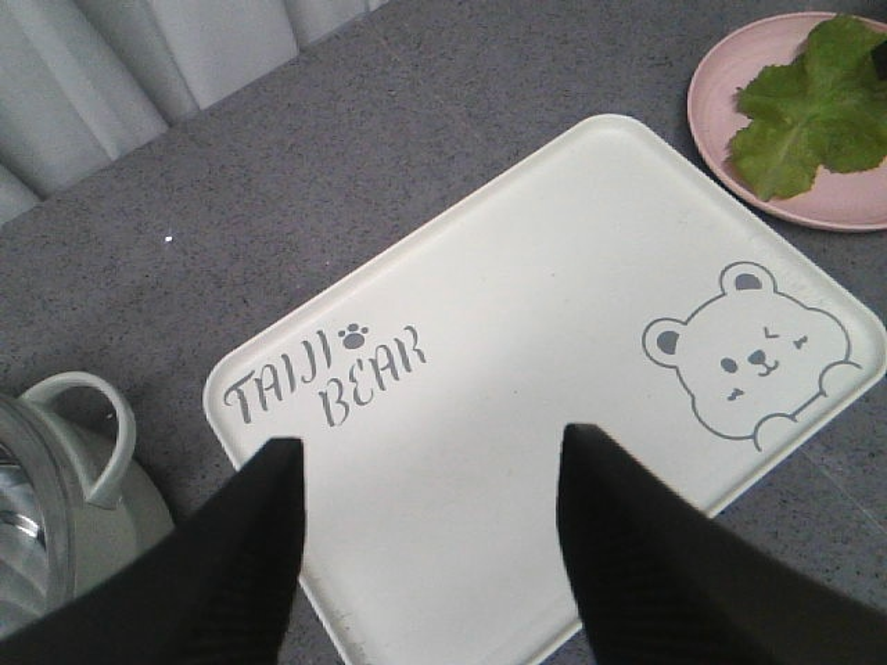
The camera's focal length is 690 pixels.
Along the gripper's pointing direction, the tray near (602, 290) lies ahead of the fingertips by 34 centimetres.
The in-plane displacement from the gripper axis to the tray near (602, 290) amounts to 12 centimetres right and 9 centimetres down.
